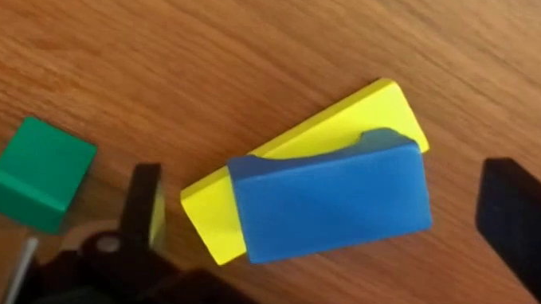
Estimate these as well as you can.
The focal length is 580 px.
Hey, which is nearer the camera, the surface at (54, 247) or the blue arch at (332, 201)?
a) the surface at (54, 247)
b) the blue arch at (332, 201)
=> b
Say whether the surface at (409, 20) is located less than 0.1 m from the camera that shot this.
a) Yes
b) No
=> b
Along the viewing direction, how far away is the surface at (35, 99)?
a) 0.217 m
b) 0.145 m
=> a
How far away does the surface at (408, 267) sit from the point where this was shot?
a) 0.158 m
b) 0.250 m
c) 0.100 m
=> b
